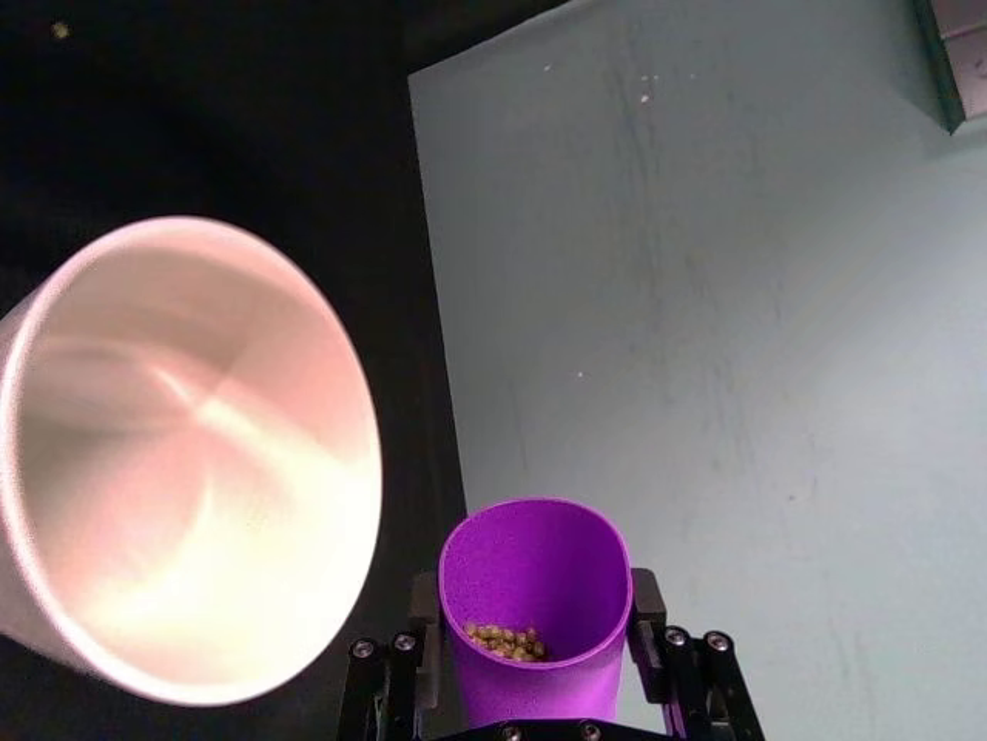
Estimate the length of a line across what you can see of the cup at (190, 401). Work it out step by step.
Physical size ~ 12.4 cm
Opposite edges: (190, 218), (190, 704)
Size in the image = 704 - 218 = 486 px
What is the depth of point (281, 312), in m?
0.215
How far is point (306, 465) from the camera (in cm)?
23.2
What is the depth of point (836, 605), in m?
0.623
